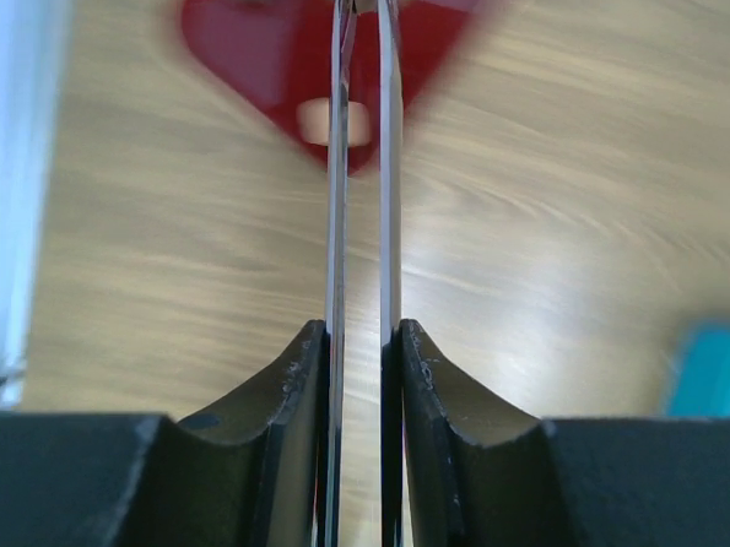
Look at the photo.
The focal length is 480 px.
At what distance from the camera does the spot at (303, 198) appear?
[a] 33.4 centimetres
[b] 66.9 centimetres
[c] 16.7 centimetres
[d] 134.2 centimetres
Answer: a
From the camera's point of view, is the spot at (139, 271) more than 20 centimetres away?
[a] Yes
[b] No
Answer: a
How far is the spot at (87, 342) from where the picture was taken?
[a] 9.7 centimetres
[b] 5.1 centimetres
[c] 35.4 centimetres
[d] 18.6 centimetres
Answer: c
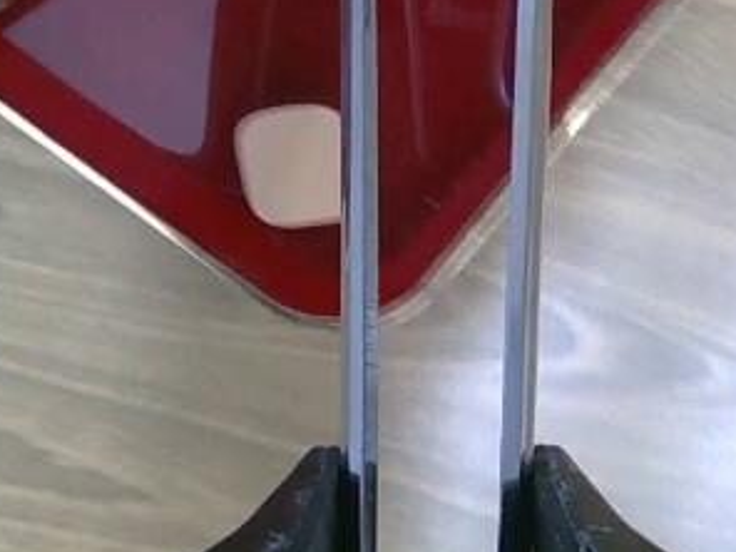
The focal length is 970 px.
At what distance from the camera does the spot at (598, 254) appear?
[a] 7.9 centimetres
[b] 14.0 centimetres
[c] 4.5 centimetres
[d] 24.6 centimetres
Answer: d
From the camera's point of view, is the spot at (294, 65) more than 40 centimetres away?
[a] Yes
[b] No
Answer: b
How far is the spot at (670, 501) from where the picture was taken?
[a] 26.3 centimetres
[b] 12.1 centimetres
Answer: a
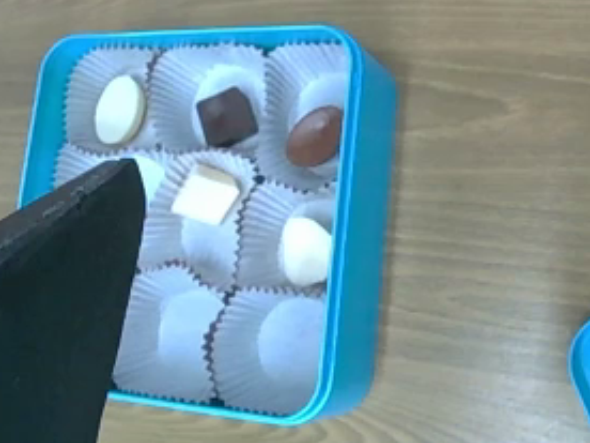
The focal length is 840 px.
At what distance from the camera does the spot at (300, 52) appear?
[a] 23.1 centimetres
[b] 42.6 centimetres
Answer: b
From the camera's point of view, is the spot at (524, 69) more than 78 centimetres away?
[a] No
[b] Yes
Answer: a
How far is the spot at (90, 345) from where the picture was taken?
[a] 4.7 centimetres
[b] 6.6 centimetres
[c] 13.0 centimetres
[d] 9.3 centimetres
Answer: c
